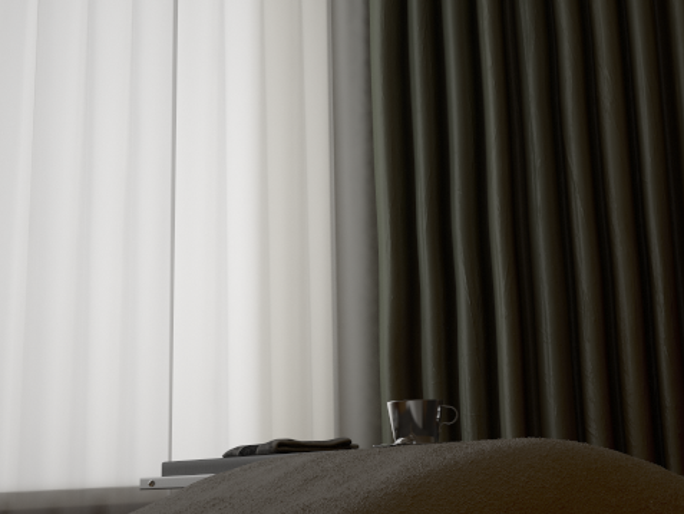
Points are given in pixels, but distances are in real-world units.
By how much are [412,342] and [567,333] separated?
1.32ft

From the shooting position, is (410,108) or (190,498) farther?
(410,108)

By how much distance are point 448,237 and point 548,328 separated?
0.37 meters

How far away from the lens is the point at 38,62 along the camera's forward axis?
116 inches

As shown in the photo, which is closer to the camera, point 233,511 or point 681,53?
point 233,511

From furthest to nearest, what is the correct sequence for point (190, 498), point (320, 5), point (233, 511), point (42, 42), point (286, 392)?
point (320, 5)
point (286, 392)
point (42, 42)
point (190, 498)
point (233, 511)

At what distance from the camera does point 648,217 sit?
3.04 m

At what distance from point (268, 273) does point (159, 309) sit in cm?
29

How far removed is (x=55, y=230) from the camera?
2920 millimetres

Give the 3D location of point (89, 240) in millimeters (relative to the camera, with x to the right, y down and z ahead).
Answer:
(-565, -41, 2932)

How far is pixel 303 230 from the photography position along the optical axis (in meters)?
3.18

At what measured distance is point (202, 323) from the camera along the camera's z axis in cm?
307

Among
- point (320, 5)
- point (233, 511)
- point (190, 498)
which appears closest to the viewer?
point (233, 511)

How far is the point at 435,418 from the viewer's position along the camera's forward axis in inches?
85.3

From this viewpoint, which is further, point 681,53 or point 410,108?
point 410,108

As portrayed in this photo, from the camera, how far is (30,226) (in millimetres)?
2882

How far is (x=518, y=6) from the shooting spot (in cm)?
319

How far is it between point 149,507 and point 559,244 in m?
1.72

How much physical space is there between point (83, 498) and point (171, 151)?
804 millimetres

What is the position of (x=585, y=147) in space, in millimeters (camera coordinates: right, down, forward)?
(600, -268, 3077)

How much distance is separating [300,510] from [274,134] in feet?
6.91

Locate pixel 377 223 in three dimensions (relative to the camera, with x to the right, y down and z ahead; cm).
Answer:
(9, -9, 328)

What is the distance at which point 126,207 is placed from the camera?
298 cm
